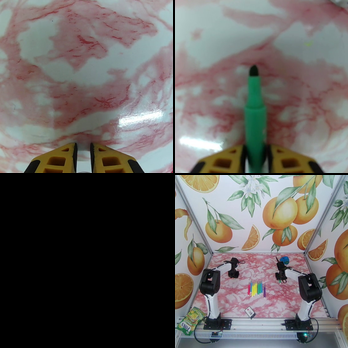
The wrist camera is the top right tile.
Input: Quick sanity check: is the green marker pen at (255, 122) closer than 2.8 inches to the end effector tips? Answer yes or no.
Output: Yes.
